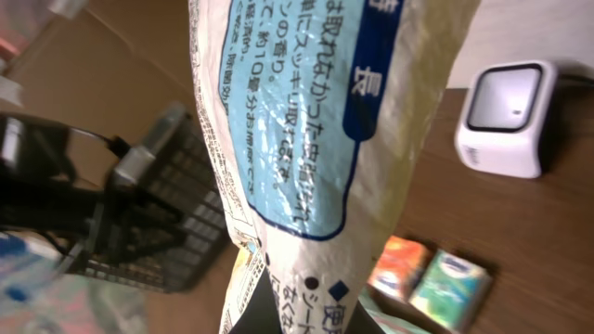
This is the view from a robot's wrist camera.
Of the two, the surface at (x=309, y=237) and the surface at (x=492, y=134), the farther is the surface at (x=492, y=134).
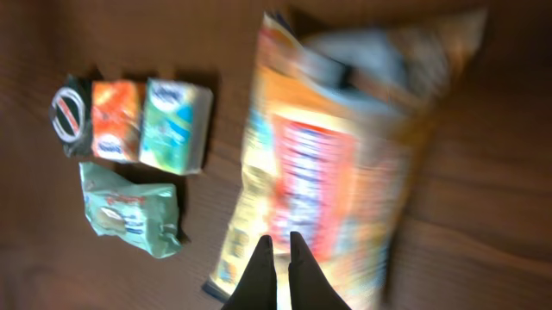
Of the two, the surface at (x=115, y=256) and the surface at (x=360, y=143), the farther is the surface at (x=115, y=256).
